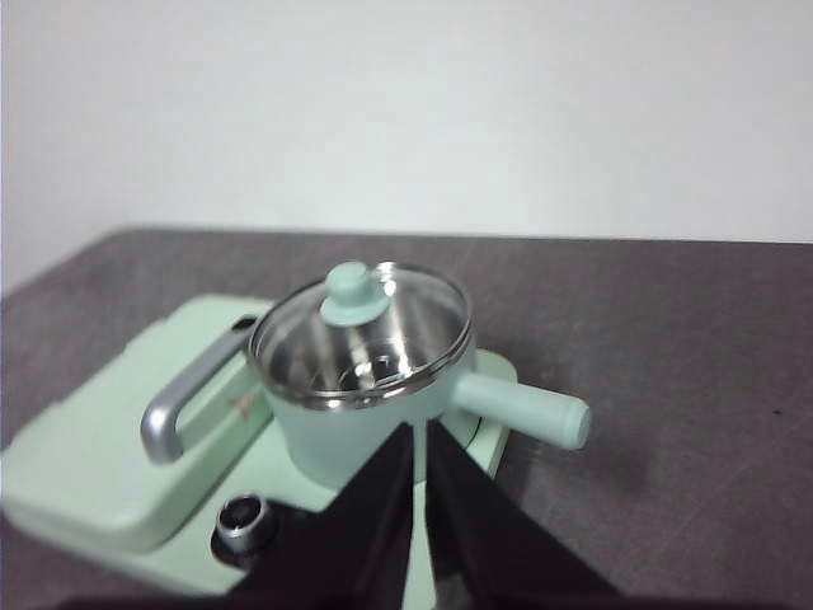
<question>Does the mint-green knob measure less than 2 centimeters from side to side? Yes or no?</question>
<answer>No</answer>
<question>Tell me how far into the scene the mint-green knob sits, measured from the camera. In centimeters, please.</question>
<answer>37.1 centimeters</answer>
